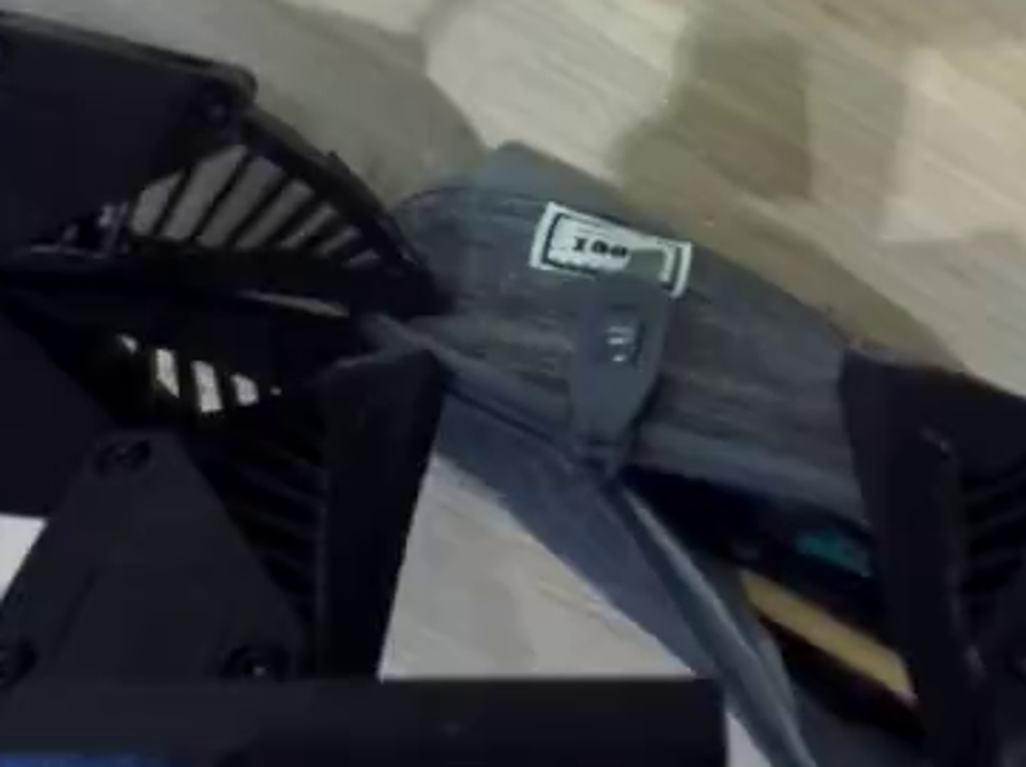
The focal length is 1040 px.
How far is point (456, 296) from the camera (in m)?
0.23
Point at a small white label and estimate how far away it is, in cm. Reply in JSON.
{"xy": [586, 245], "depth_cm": 24.5}
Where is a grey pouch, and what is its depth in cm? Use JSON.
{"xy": [638, 359], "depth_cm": 20.4}
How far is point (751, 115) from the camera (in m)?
0.28
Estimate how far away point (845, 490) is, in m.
0.21
